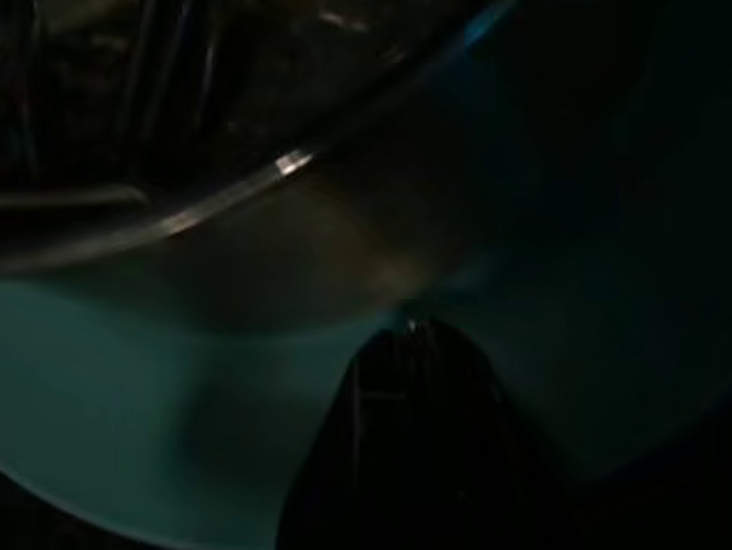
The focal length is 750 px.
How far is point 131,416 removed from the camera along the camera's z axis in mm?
127

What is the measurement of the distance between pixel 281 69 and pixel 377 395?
84 millimetres

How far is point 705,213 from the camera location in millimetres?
108

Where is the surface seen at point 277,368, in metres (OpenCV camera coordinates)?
(-0.015, 0.016, 0.130)

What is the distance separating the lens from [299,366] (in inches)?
5.08

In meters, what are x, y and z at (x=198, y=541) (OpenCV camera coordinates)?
(-0.026, 0.041, 0.116)

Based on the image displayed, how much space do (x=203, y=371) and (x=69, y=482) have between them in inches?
1.14

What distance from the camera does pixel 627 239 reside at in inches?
4.37

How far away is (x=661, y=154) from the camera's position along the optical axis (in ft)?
0.376

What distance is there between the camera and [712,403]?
0.094 m

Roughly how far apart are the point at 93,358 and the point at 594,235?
8.9 cm

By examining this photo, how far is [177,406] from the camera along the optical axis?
12.6cm

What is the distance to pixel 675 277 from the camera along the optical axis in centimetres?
10.4

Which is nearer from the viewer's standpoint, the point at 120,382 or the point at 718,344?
the point at 718,344

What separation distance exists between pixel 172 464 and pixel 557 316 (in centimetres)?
6.6

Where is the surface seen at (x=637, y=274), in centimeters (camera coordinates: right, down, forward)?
(3.9, 0.0, 10.8)

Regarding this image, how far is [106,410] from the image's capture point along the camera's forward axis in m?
0.129
